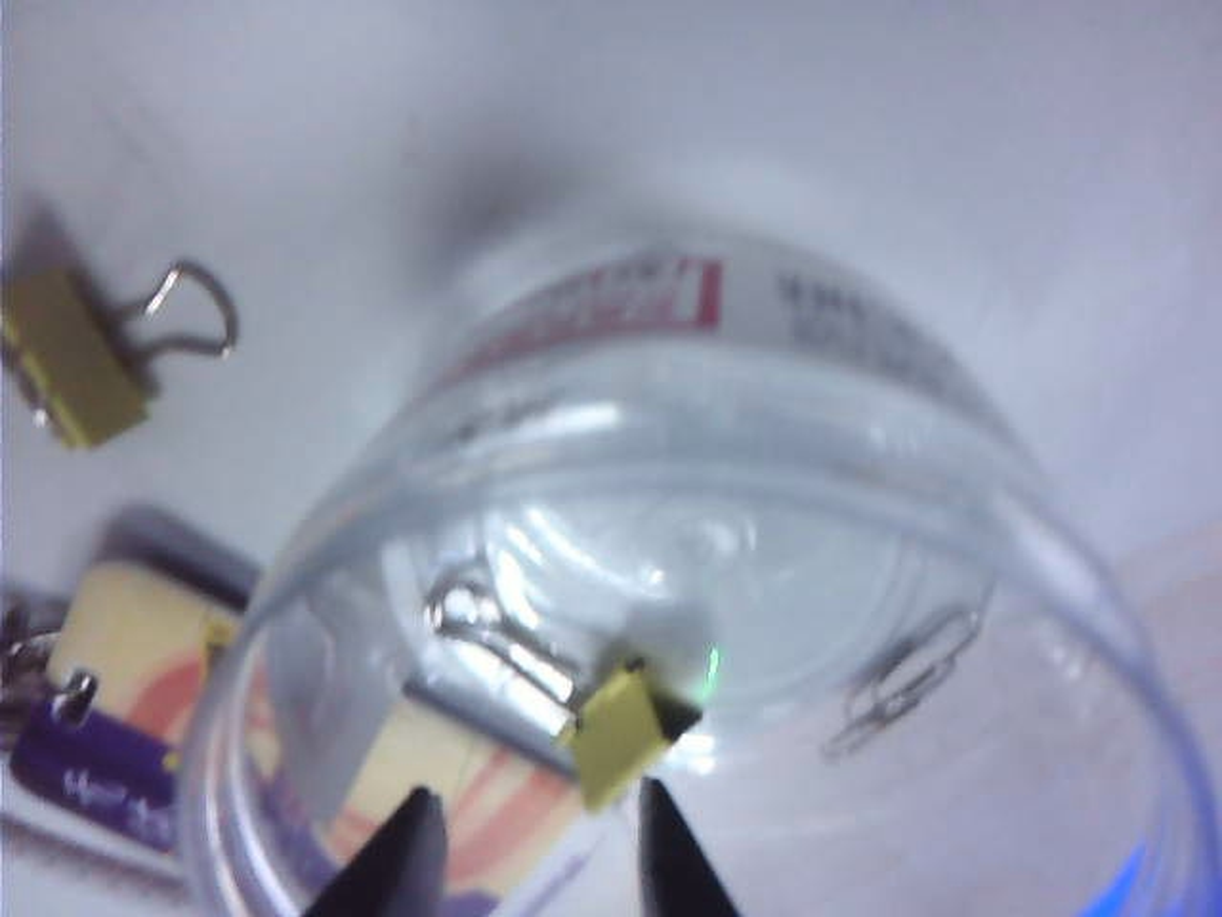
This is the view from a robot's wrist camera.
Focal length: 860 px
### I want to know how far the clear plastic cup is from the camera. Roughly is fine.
0.13 m.

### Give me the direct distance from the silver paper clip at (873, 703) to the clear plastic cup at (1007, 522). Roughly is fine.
0.04 m.

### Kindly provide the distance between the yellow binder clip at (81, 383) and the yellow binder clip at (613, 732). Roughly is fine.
0.10 m.

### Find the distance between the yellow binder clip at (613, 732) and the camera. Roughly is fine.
0.15 m.

